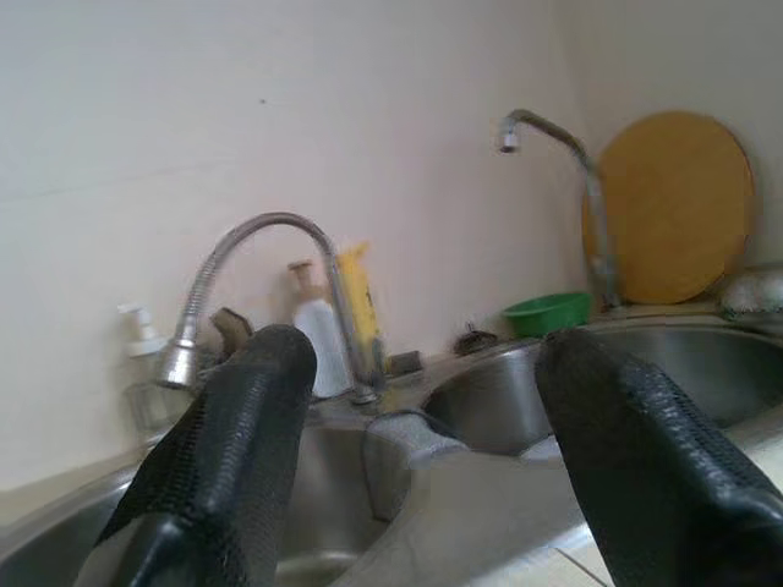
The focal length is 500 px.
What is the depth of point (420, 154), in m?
0.827
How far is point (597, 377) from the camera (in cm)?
8.0
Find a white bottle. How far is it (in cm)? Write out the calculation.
Position in the image: (313, 314)
Edges: (298, 261), (336, 394)
Apparent size = √((336 - 298)² + (394 - 261)²) = 138 px
Real size ≈ 18.9 cm
Distance from the camera = focal length × real size / apparent size = 500 × 18.9 / 138 = 68.5 cm
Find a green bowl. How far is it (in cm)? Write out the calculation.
Position in the image: (536, 317)
Edges: (510, 324), (591, 304)
Apparent size = √((591 - 510)² + (324 - 304)²) = 83 px
Real size ≈ 12.9 cm
Distance from the camera = focal length × real size / apparent size = 500 × 12.9 / 83 = 77.7 cm
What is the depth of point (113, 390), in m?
0.639
